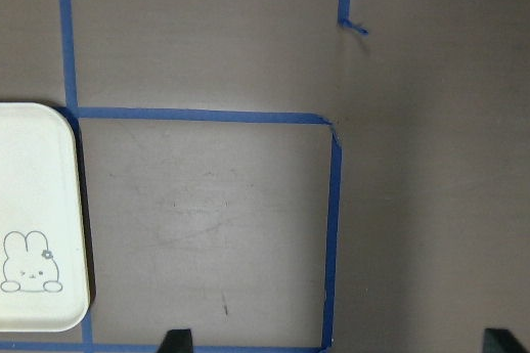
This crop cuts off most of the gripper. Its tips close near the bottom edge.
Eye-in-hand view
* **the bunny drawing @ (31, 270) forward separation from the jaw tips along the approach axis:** 28.7 cm.
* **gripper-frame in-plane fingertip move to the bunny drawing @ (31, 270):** 27.9 cm left and 7.5 cm down.
